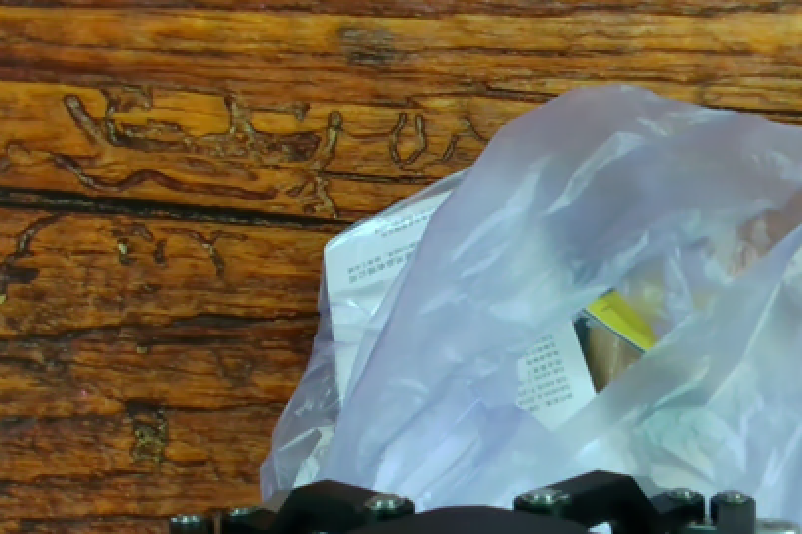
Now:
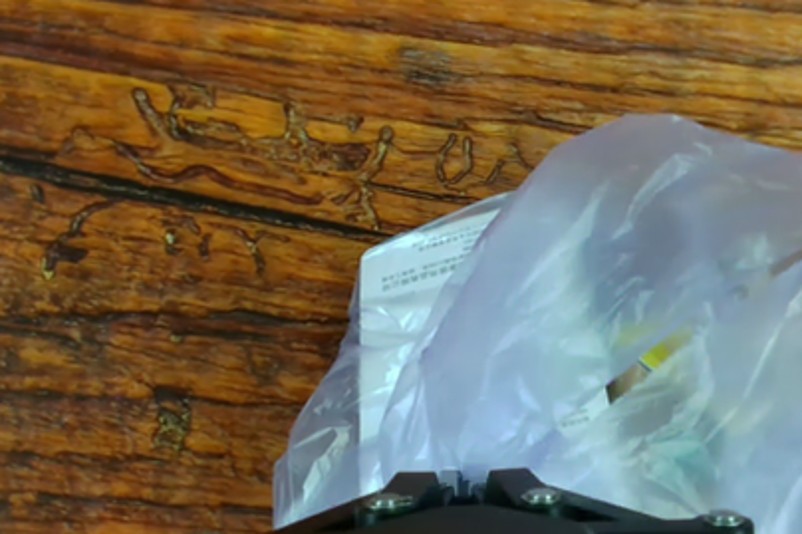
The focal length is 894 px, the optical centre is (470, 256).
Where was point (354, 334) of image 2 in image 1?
[326, 330]
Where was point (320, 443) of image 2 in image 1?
[305, 444]
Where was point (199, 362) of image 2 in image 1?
[169, 371]
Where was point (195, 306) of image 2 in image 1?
[157, 315]
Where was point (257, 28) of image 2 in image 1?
[187, 21]
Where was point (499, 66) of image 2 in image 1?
[443, 39]
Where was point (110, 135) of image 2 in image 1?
[46, 148]
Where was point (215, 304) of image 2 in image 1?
[177, 311]
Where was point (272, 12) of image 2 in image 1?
[201, 3]
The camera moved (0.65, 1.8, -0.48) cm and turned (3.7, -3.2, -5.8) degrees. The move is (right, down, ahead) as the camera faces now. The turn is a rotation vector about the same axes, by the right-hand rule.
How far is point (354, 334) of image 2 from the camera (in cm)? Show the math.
Same point in image 1: (326, 330)
Lens distortion: small
Corrected for the turn = (326, 330) rotated by (-3.7, 3.2, 5.8) degrees = (366, 375)
Disparity in y = 375 - 334 = 41 px
Pixels from centre = 375 - 256 = 119 px
Depth = (focal length · move down - pixels from centre · move ahead) / disparity = (894 · 1.8 - 119 · (-0.48)) / 41 = (1609.2 - (-57.12)) / 41 = 1666.32 / 41 = 40.6 cm
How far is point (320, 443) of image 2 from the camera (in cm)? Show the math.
Same point in image 1: (305, 444)
Lens distortion: small
Corrected for the turn = (305, 444) rotated by (-3.7, 3.2, 5.8) degrees = (333, 488)
Disparity in y = 488 - 443 = 45 px
Pixels from centre = 488 - 256 = 232 px
Depth = (focal length · move down - pixels from centre · move ahead) / disparity = (894 · 1.8 - 232 · (-0.48)) / 45 = (1609.2 - (-111.36)) / 45 = 1720.56 / 45 = 38.2 cm
